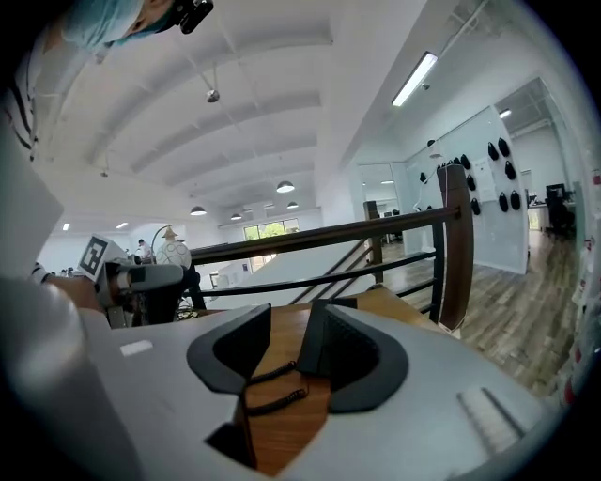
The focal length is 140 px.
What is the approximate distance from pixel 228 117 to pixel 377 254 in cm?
415.1

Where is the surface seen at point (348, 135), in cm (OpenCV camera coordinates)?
(77.1, -158.1, 184.6)

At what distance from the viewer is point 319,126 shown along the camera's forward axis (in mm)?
3225

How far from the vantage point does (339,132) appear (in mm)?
2156

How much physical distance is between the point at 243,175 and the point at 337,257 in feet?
15.033

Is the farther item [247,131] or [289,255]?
[247,131]

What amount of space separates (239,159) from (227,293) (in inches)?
180.35

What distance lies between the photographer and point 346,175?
10.539 ft

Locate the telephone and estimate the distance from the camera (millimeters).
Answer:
(314, 341), 297 millimeters

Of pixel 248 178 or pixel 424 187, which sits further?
pixel 248 178

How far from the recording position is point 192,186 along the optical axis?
4.538 meters

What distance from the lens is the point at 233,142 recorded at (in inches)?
127.89

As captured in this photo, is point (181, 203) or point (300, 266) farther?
point (181, 203)

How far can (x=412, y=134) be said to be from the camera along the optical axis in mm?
2314

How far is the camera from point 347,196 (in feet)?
10.975

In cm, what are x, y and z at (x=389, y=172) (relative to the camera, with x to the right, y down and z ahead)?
(249.7, -182.0, 333.3)

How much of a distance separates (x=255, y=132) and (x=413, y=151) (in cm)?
397.0

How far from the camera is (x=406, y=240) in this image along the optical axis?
3.068 meters
